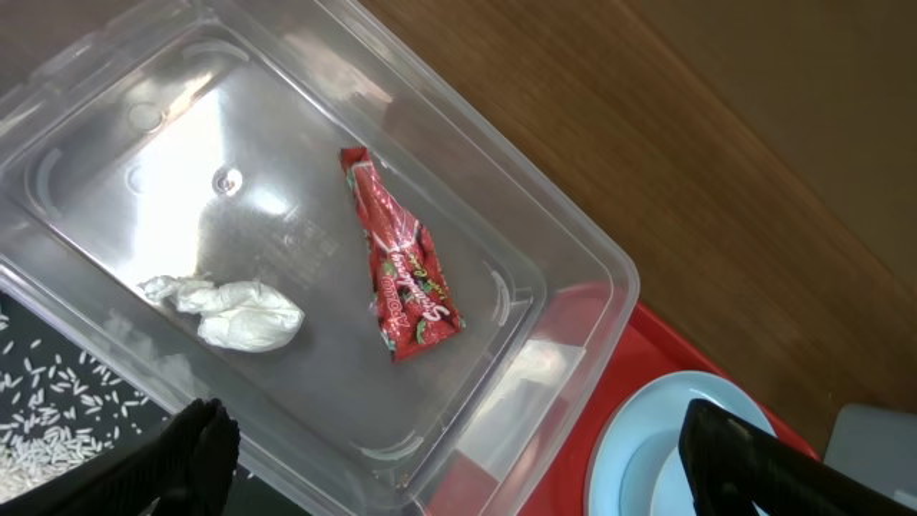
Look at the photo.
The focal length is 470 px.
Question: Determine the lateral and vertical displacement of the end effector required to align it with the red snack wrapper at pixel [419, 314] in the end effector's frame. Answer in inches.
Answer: left by 1.0 in and down by 3.5 in

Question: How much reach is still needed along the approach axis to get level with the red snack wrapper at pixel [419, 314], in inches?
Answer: roughly 7.1 in

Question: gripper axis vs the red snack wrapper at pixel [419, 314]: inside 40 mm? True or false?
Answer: false

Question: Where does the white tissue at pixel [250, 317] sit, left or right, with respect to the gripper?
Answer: left

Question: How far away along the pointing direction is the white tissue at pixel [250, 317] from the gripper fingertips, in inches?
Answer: roughly 5.4 in

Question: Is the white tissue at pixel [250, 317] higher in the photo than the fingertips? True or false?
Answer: true

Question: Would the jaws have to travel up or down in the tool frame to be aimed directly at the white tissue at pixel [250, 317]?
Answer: down

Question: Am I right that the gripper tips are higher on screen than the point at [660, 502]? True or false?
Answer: true

